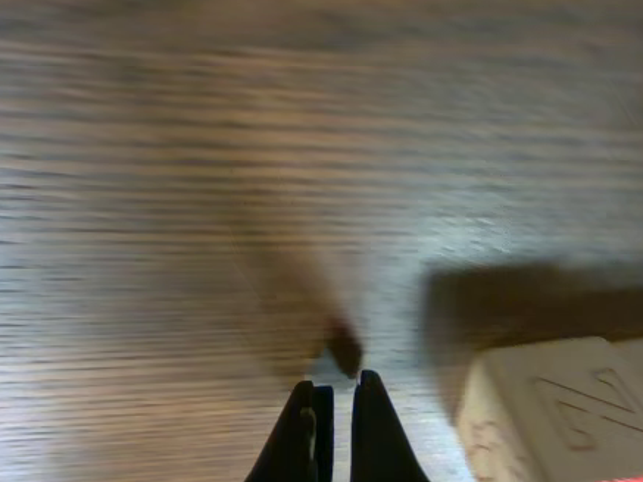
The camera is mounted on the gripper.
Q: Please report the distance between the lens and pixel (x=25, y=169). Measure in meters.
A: 0.068
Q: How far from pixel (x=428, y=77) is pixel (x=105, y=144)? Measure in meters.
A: 0.047
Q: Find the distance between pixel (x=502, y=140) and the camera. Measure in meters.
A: 0.076
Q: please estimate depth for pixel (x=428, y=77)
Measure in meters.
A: 0.069
